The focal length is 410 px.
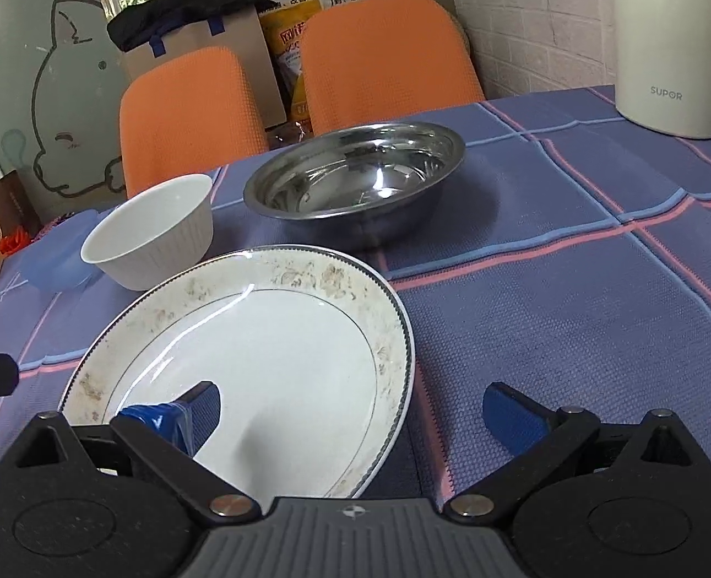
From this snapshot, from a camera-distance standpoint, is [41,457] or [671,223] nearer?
[41,457]

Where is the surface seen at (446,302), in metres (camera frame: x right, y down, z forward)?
(0.045, 0.007, 0.202)

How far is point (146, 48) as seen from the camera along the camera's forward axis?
3.015 ft

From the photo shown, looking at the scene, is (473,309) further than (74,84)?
No

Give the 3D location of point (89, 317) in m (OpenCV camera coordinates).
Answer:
(-0.211, 0.023, 0.277)

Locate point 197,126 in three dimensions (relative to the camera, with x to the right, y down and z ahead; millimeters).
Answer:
(-341, -349, 792)

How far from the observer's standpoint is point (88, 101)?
1175mm

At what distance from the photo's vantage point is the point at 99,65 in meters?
1.100

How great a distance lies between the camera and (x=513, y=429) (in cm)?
10.9

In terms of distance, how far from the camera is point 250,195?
9.86 inches

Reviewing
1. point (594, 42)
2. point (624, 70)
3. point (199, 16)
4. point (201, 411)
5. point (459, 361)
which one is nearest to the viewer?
point (201, 411)

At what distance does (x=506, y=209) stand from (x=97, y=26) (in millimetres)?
1518

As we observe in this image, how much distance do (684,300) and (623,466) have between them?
0.499ft

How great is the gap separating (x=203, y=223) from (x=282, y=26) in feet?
3.450

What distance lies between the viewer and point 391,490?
0.136m

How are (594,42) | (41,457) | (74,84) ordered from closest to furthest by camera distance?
(41,457), (594,42), (74,84)

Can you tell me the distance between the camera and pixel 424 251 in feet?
0.783

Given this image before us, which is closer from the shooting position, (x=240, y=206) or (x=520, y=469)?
(x=520, y=469)

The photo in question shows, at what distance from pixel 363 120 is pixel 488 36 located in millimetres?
481

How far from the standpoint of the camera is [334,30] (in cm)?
75.5

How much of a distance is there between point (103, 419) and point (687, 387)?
0.897 ft

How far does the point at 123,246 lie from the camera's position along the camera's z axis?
1.000 ft

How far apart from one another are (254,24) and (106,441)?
116.8 cm
